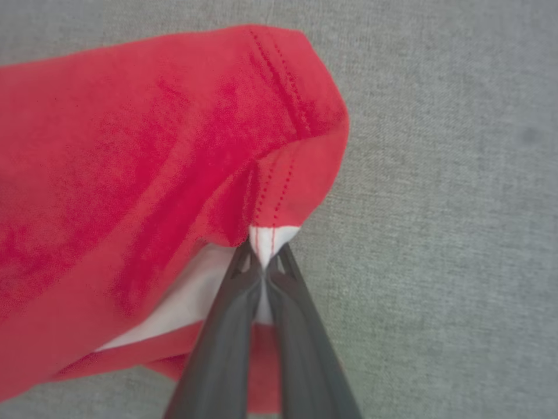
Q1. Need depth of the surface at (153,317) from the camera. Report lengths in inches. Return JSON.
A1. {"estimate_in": 4.0}

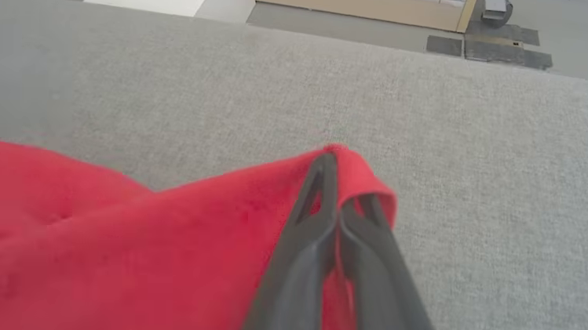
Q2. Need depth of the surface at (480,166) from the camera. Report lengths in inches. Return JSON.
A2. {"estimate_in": 9.0}

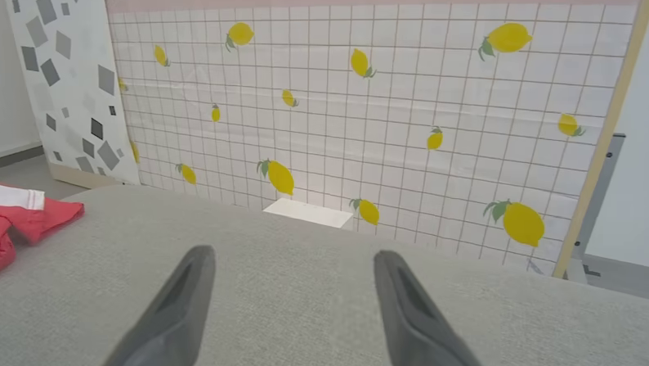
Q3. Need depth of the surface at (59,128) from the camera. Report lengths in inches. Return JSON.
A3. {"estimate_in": 57.2}

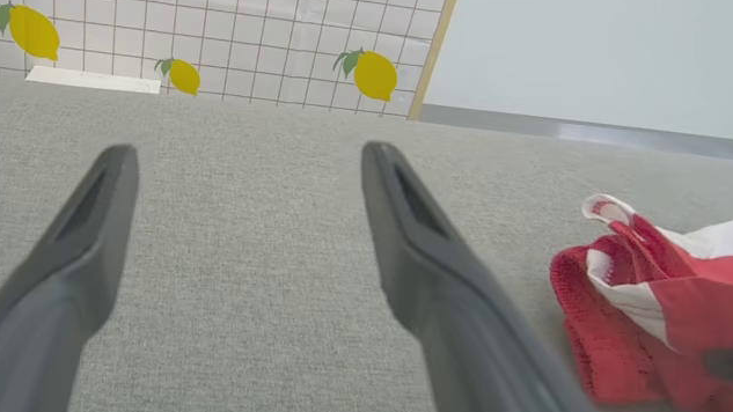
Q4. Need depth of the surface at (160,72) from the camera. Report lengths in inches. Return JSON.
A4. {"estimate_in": 35.4}

